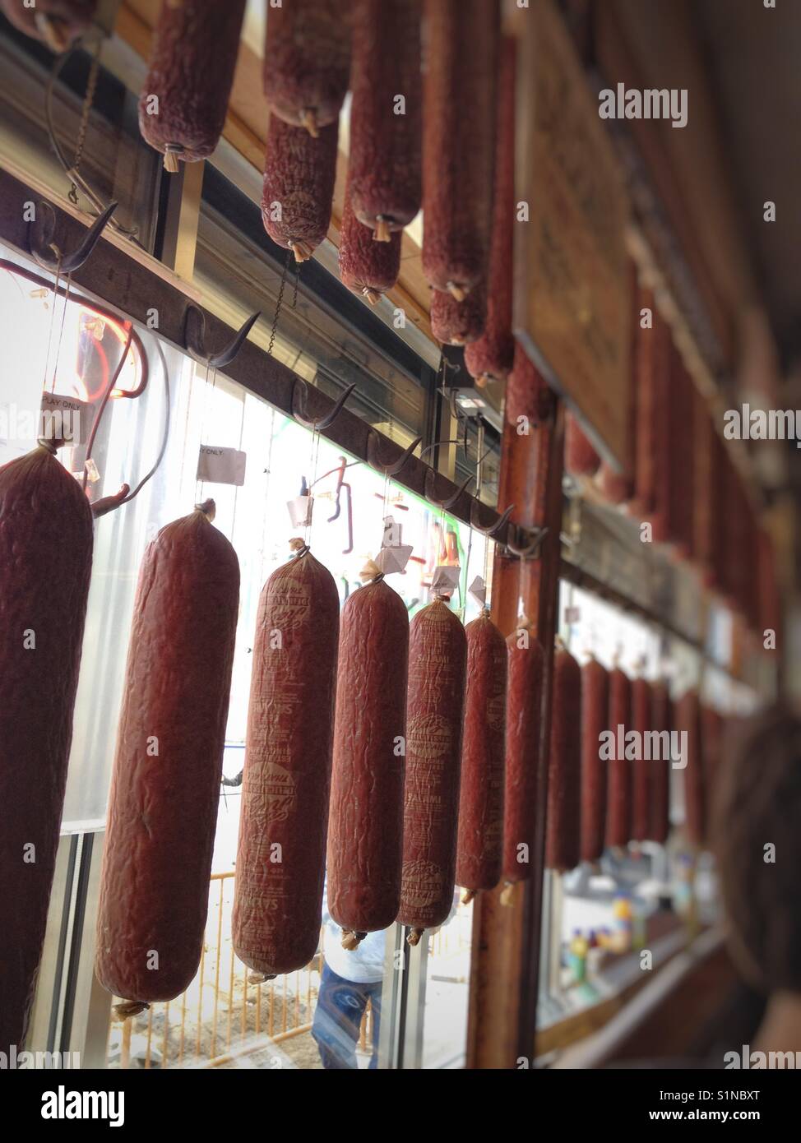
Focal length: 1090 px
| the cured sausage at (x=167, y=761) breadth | 9.1 centimeters. |
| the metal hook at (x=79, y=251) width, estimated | 8.1 centimeters. |
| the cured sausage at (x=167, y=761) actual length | 43.7 centimeters. |
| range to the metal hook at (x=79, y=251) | 93.5 centimeters. |
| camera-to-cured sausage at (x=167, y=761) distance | 95.1 centimeters. |
